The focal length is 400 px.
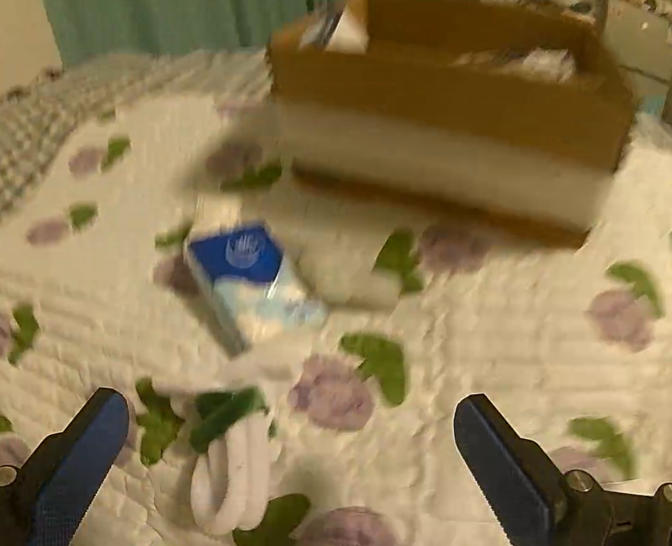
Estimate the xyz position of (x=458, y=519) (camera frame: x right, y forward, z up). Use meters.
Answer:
(0.056, 0.143, -0.106)

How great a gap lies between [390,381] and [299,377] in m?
0.047

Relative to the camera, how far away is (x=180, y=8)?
974mm

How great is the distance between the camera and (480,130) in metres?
0.194

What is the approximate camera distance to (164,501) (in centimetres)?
16.2

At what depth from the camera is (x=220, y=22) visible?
1191 mm

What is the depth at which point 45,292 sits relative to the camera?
0.221 m

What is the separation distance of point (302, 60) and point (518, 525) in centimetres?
23.0

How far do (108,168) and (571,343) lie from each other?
1.277 ft

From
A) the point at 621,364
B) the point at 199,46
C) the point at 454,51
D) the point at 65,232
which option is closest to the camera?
the point at 621,364

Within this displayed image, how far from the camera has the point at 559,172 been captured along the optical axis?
19.2cm

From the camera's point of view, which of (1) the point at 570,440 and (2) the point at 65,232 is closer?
(1) the point at 570,440

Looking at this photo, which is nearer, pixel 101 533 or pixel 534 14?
pixel 101 533

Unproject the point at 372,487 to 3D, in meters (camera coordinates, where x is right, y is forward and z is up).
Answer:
(0.018, 0.156, -0.094)

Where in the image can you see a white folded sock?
[230, 472]

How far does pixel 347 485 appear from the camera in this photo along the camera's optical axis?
6.18 inches

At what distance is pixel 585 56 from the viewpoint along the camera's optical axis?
252mm

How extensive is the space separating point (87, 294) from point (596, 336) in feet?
1.030

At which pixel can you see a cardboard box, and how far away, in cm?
(442,85), 18.3 cm
